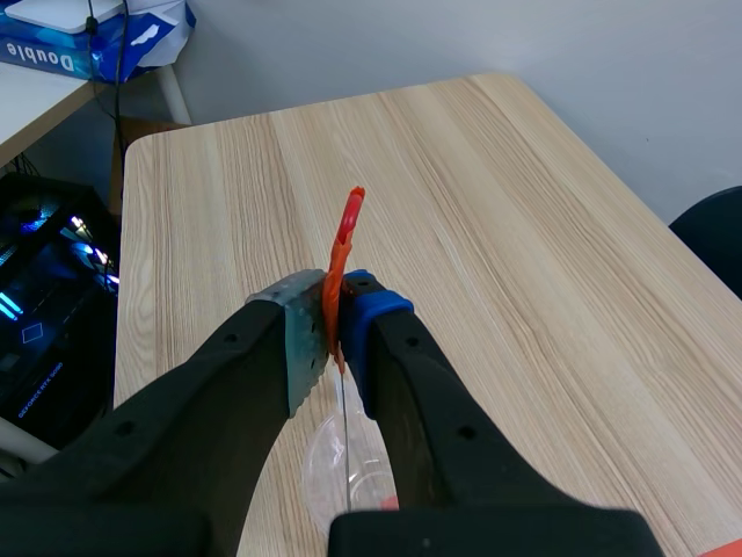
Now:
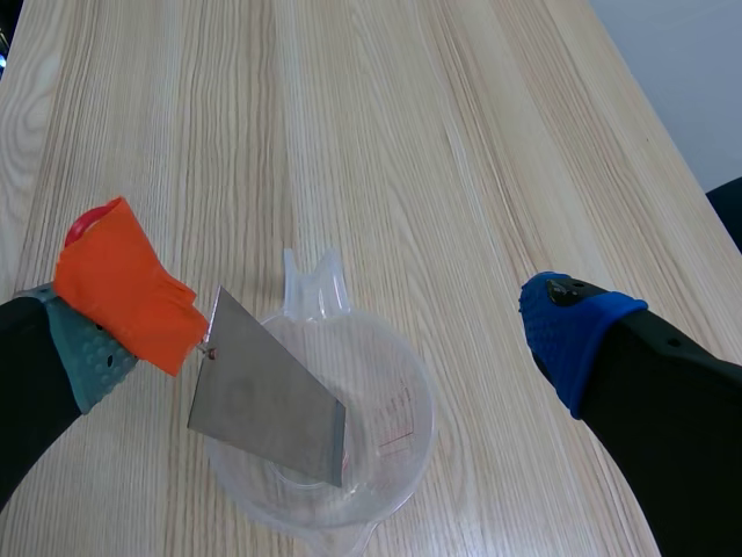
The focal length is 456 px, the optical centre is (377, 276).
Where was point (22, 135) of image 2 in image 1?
[140, 322]
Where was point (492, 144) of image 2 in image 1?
[475, 236]
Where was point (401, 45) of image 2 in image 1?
[389, 176]
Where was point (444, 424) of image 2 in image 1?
hidden
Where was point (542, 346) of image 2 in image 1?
on the gripper
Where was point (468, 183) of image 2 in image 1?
[463, 273]
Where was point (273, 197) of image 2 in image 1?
hidden
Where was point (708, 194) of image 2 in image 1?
[671, 225]
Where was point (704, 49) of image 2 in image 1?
[643, 99]
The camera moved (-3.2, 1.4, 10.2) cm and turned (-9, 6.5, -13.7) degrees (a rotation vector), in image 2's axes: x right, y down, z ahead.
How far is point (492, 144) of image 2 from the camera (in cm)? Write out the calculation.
In image 1: (475, 236)
Lens distortion: small
Without the rotation = (475, 236) rotated by (9, -6.5, 13.7) degrees = (439, 183)
Shift in x = 439 − 492 = -53 px
Pixels from centre = 439 − 377 = 62 px
Depth = (focal length × move right − pixels from centre × move ahead) / shift = (456 × (-3.2) − 62 × 10.2) / (-53) = (-1459.2 − 632.4) / (-53) = -2091.6 / (-53) = 39.5 cm
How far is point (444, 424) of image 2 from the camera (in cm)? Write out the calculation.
In image 1: hidden, so can't triangulate
Depth by eye ≈ 27.7 cm
